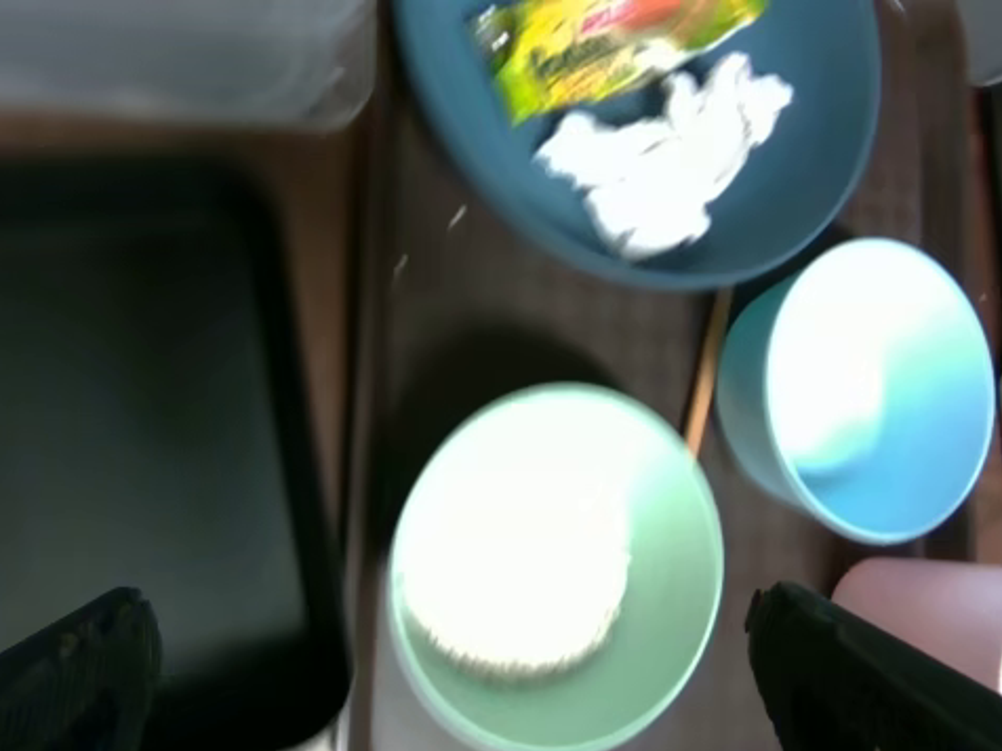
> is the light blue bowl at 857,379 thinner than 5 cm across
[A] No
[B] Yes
[A]
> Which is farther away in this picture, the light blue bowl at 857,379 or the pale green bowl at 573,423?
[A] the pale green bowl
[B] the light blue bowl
[B]
